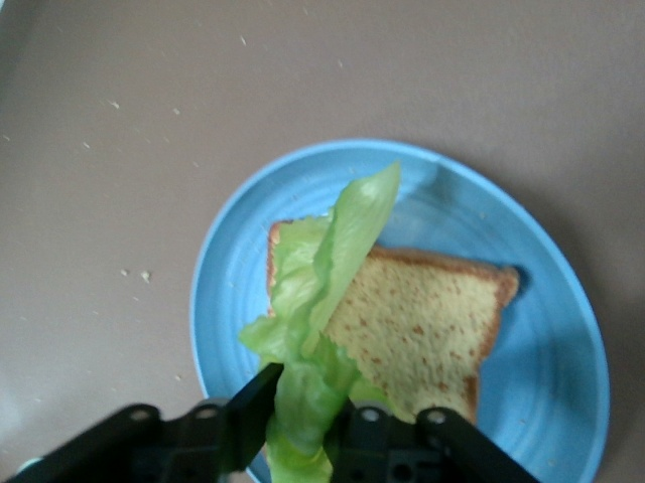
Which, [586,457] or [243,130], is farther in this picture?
[243,130]

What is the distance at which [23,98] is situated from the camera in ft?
1.132

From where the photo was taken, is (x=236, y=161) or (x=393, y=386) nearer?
(x=393, y=386)

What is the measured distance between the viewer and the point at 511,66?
6.44 inches

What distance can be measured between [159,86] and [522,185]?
0.770ft

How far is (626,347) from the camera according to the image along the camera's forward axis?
6.06 inches

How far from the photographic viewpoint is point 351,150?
174 millimetres

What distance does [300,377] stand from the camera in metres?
0.126

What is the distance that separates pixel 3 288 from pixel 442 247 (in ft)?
1.474

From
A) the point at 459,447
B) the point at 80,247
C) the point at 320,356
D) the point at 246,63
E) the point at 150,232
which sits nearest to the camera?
the point at 459,447

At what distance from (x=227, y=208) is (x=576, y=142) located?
6.42 inches

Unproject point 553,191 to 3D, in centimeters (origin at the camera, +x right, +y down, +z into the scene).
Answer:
(9.5, -2.1, 16.1)

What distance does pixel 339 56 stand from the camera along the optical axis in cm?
20.0

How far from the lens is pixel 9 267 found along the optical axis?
39.0 centimetres

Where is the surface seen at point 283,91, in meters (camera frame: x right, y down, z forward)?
(-0.023, -0.085, 0.217)

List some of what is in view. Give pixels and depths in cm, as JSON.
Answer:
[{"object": "blue plate", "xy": [549, 352], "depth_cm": 15.5}, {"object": "lettuce leaf", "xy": [319, 303], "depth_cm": 14.2}]

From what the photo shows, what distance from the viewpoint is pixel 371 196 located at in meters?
0.142

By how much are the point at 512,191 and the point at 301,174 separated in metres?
0.096
